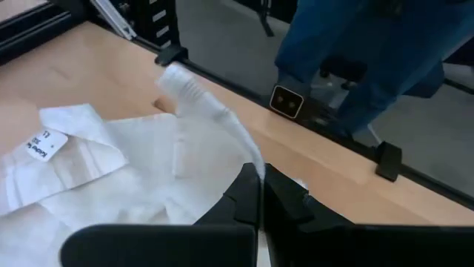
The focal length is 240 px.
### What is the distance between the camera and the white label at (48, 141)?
27.0 centimeters.

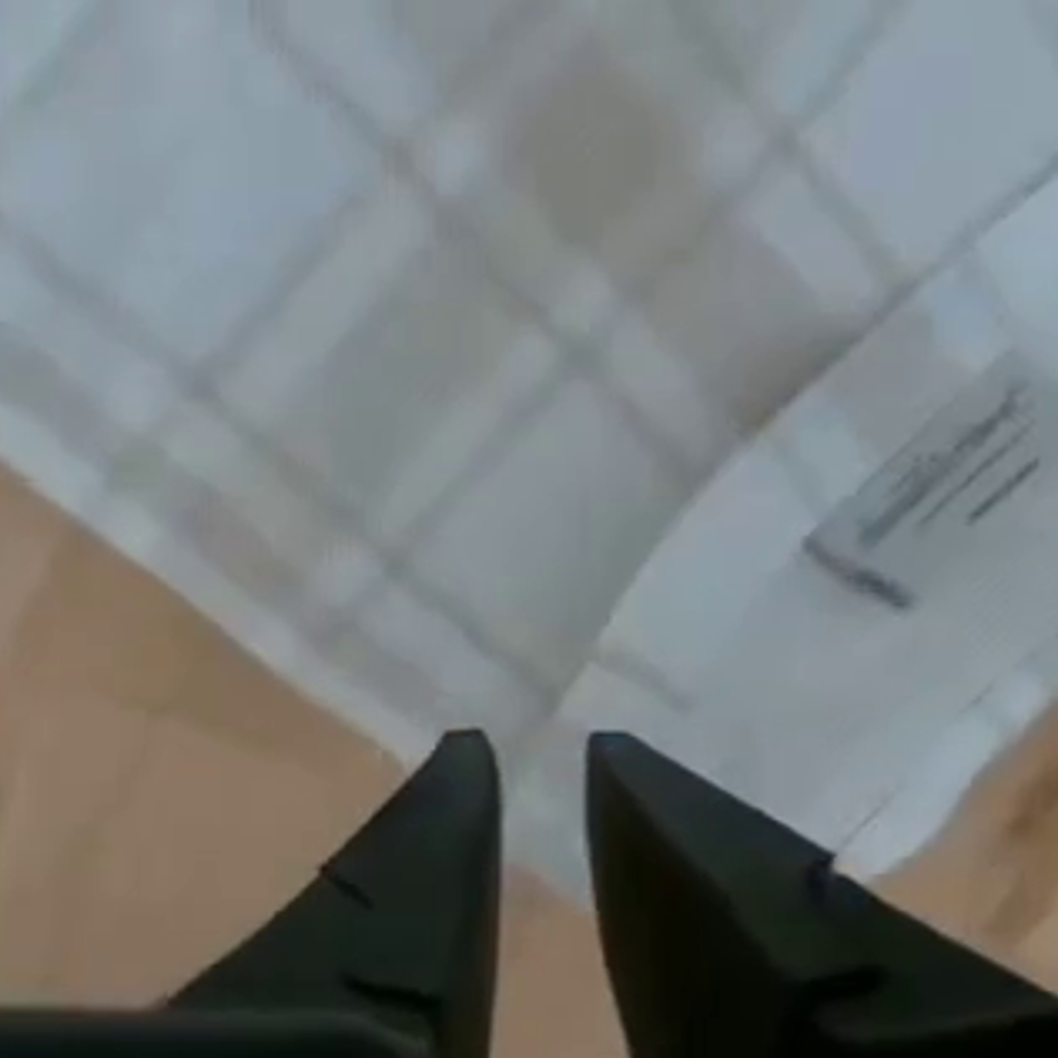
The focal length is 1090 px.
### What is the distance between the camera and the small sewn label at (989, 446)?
17.7 centimeters.

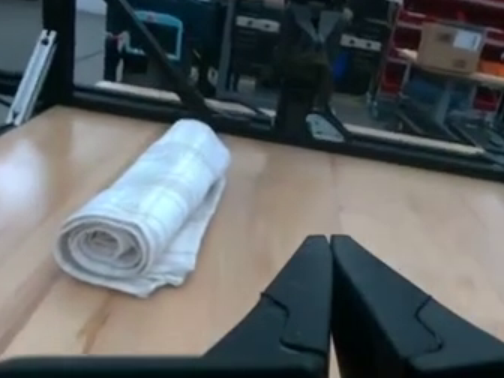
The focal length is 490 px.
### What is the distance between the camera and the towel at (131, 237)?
35.6 centimeters.

